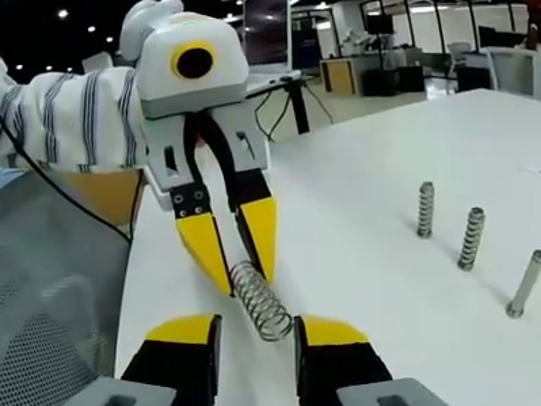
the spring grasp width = 0.6 inches
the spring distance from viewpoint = 5.0 inches
